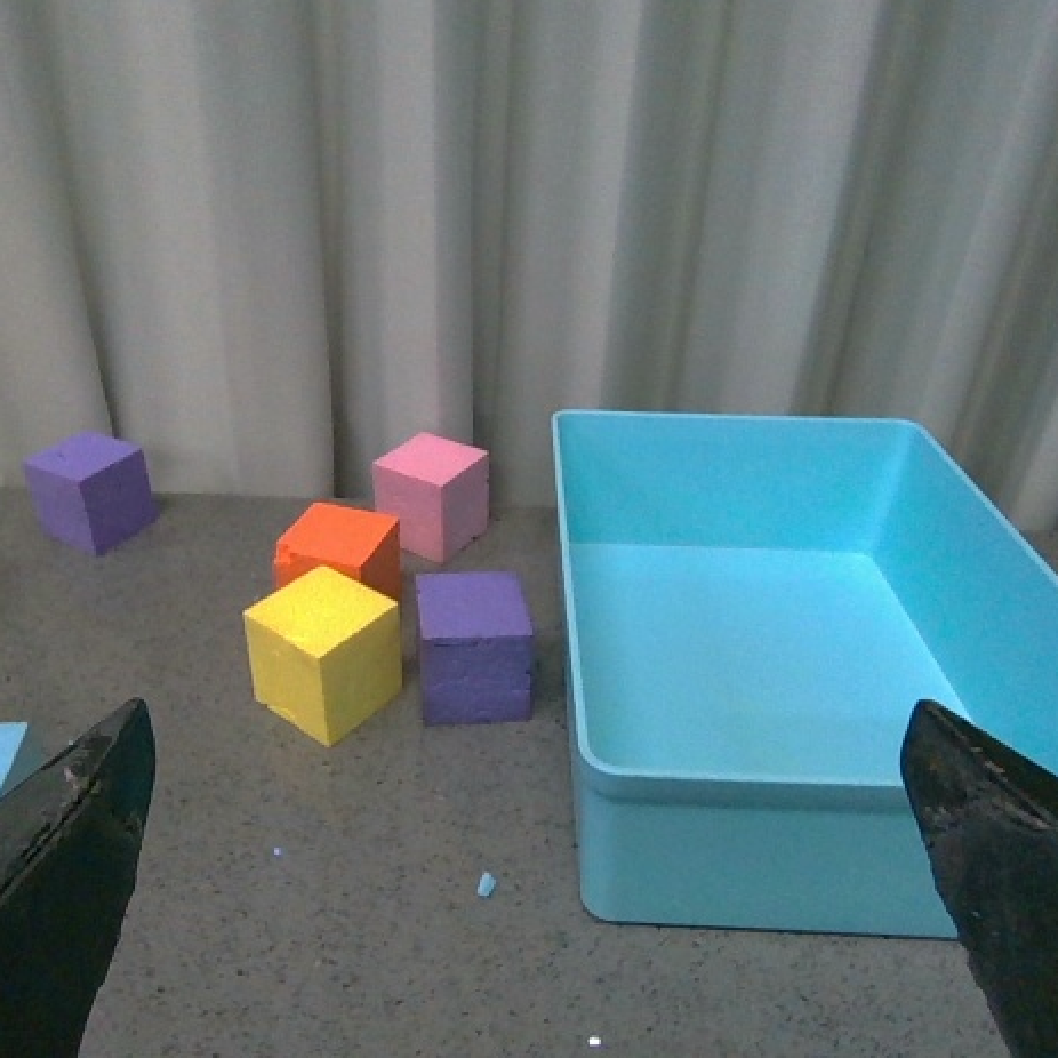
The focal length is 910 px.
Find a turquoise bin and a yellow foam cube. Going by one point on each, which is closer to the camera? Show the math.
Turquoise bin: at (782, 579), depth ≈ 61.0 cm
Yellow foam cube: at (325, 652), depth ≈ 44.6 cm
Depths: 44.6 < 61.0
Closer to the camera: yellow foam cube
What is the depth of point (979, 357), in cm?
63.5
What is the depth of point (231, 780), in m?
0.459
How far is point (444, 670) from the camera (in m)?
0.469
